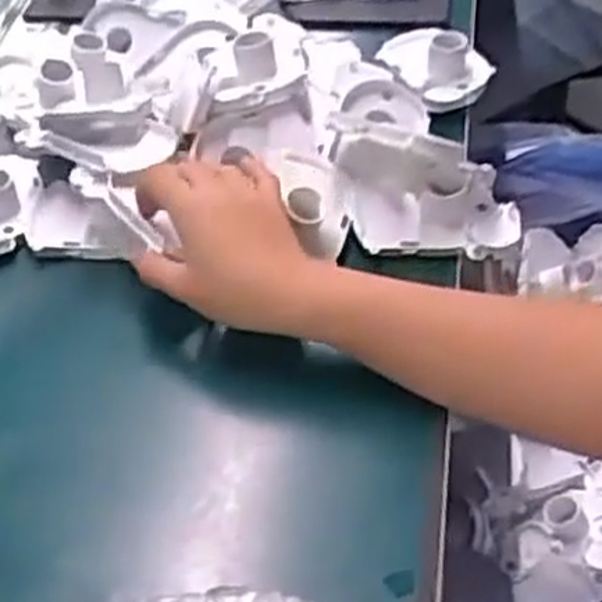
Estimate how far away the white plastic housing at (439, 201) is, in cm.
60.3
